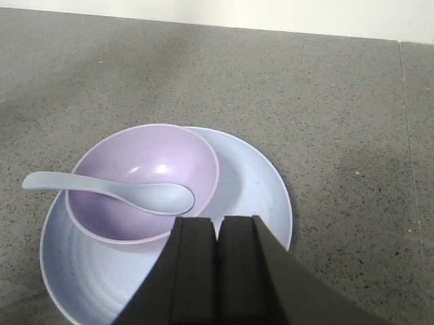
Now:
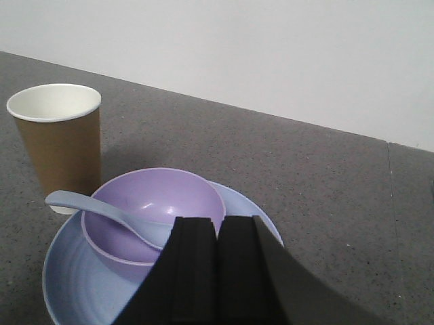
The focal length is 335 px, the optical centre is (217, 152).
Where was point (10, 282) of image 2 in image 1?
[14, 266]
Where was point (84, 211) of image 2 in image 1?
[67, 191]
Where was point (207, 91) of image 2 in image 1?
[190, 13]
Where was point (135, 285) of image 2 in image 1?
[139, 252]
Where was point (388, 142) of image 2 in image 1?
[399, 42]
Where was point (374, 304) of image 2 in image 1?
[387, 234]
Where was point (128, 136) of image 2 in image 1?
[110, 84]
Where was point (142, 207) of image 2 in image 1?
[133, 169]
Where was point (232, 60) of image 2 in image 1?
out of view
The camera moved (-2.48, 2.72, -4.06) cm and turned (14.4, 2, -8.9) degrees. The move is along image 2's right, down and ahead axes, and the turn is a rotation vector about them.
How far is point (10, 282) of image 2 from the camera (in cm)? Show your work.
In image 1: (14, 266)
Lens distortion: small
With the camera's turn undone = (14, 266) rotated by (-14.4, -2, 8.9) degrees = (-52, 334)
Shift in x = -52 - 10 = -62 px
Pixels from centre = -52 - 217 = -269 px
Depth = (focal length * move right - pixels from centre * move ahead) / shift = (335 * (-2.48) - (-269) * (-4.06)) / (-62) = (-830.8 - 1092.14) / (-62) = -1922.94 / (-62) = 31.0 cm
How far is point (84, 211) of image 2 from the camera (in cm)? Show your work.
In image 1: (67, 191)
Lens distortion: small
With the camera's turn undone = (67, 191) rotated by (-14.4, -2, 8.9) degrees = (33, 255)
Shift in x = 33 - 84 = -51 px
Pixels from centre = 33 - 217 = -184 px
Depth = (focal length * move right - pixels from centre * move ahead) / shift = (335 * (-2.48) - (-184) * (-4.06)) / (-51) = (-830.8 - 747.04) / (-51) = -1577.84 / (-51) = 30.9 cm
